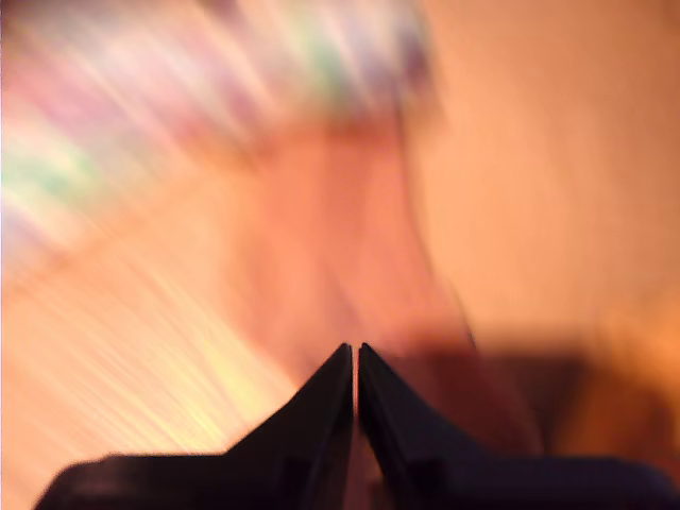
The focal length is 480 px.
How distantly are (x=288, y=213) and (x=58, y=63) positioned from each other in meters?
0.132

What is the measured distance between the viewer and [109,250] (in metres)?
0.188

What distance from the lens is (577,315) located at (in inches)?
7.05

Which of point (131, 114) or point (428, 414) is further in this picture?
point (131, 114)

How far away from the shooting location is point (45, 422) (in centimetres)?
17.1

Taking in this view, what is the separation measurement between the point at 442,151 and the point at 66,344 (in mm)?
165

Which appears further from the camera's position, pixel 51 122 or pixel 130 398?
pixel 51 122

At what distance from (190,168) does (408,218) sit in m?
0.092

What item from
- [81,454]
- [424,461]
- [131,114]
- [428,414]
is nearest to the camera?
[424,461]

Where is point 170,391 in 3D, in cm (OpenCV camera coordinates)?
(-6.4, 4.8, 17.4)

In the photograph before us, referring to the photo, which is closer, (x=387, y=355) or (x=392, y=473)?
(x=392, y=473)

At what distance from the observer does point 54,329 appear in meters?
0.180

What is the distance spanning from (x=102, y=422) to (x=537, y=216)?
18.0 cm

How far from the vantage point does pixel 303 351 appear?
0.177 meters

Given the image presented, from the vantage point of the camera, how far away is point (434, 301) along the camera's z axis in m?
0.182

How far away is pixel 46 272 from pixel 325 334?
11.0 centimetres

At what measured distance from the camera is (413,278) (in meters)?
0.185

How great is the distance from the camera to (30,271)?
0.184m

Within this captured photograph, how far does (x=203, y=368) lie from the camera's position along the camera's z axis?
176mm

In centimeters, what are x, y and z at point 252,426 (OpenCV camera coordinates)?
(-3.3, 5.9, 16.9)

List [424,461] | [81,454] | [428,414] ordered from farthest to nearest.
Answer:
[81,454], [428,414], [424,461]

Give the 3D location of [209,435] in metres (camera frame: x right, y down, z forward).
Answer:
(-0.048, 0.062, 0.169)

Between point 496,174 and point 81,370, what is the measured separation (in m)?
0.177
